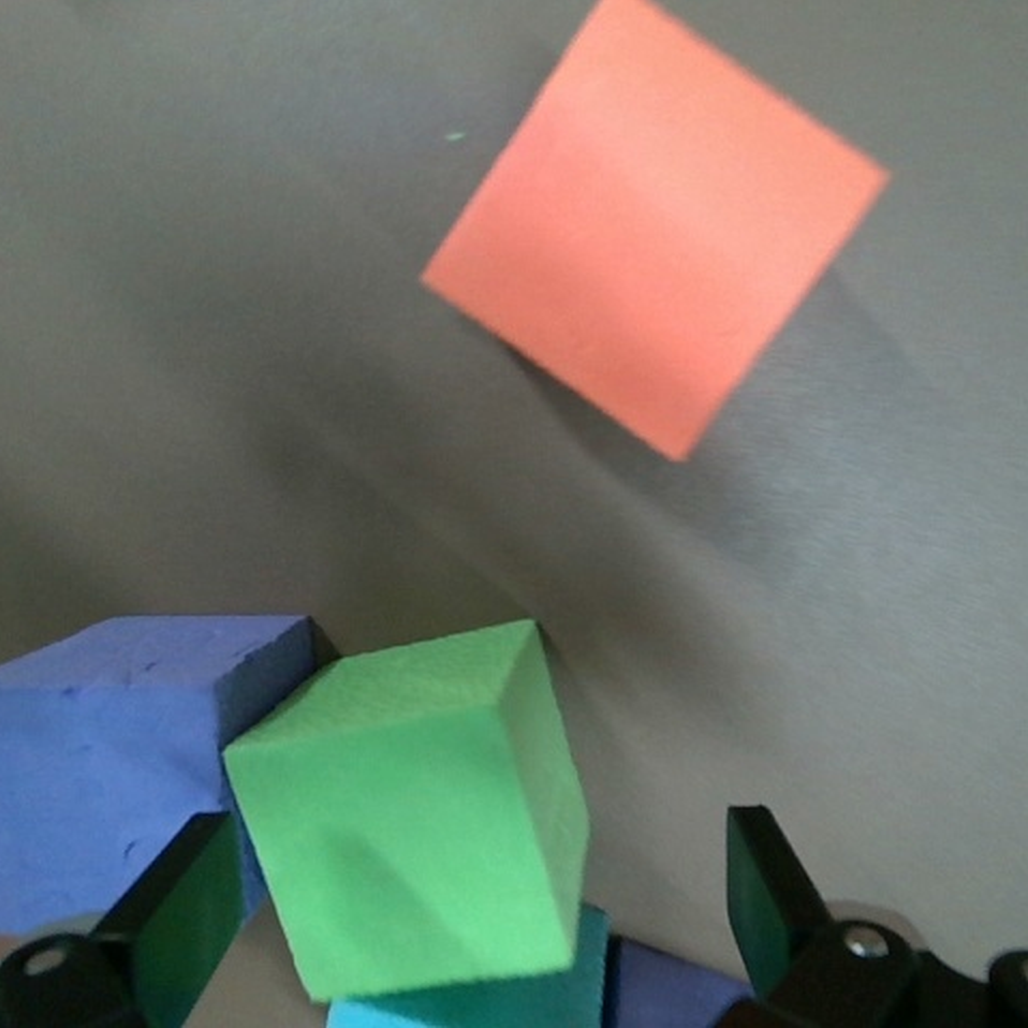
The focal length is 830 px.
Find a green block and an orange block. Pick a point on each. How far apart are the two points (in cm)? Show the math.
Green block: at (408, 792), depth: about 16.5 cm
Orange block: at (666, 207), depth: about 14.5 cm
Gap across the image: about 11.9 cm
Depth gap = 16.5 - 14.5 = 2.0 cm
Total distance = sqrt(gap across the image^2 + depth gap^2) = sqrt(11.9^2 + 2.0^2) = 12.1 cm
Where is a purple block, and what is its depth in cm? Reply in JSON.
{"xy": [93, 739], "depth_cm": 17.7}
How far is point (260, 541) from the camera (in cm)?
22.4
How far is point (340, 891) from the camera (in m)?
0.17
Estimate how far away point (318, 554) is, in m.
0.22
